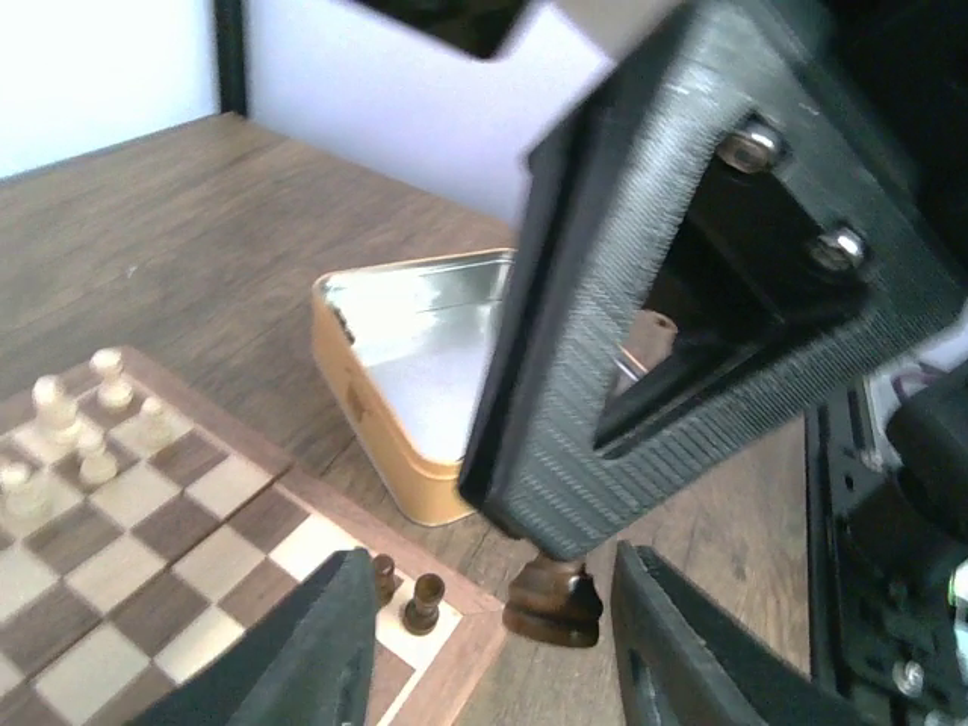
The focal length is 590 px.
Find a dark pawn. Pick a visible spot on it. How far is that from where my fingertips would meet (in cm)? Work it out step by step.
Where the fingertips would meet: pixel (493, 583), depth ≈ 9.5 cm
Dark pawn: pixel (552, 608), depth ≈ 9.0 cm
Ahead = object depth − fingertip depth = 9.0 − 9.5 = -0.5 cm
Right of the fingertips ≈ 0.9 cm
Down from the fingertips ≈ 0.2 cm
Straight-line distance = √(ahead² + right² + down²) = √((-0.5)² + 0.9² + 0.2²) = 1.0 cm
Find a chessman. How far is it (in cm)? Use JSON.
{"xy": [58, 424], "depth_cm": 29.7}
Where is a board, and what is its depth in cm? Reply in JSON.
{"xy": [145, 573], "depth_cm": 26.5}
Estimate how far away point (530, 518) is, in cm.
8.4
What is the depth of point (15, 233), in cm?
46.1
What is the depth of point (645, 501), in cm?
8.9
